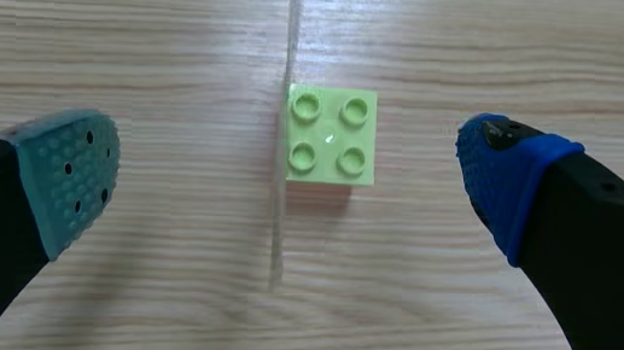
Tell me the distance from the viewpoint to the green brick. Answer in cm. A rough figure will do.

approximately 16cm

Looking at the picture, what's the actual width of the green brick (cm)? A rough figure will do.

approximately 3cm

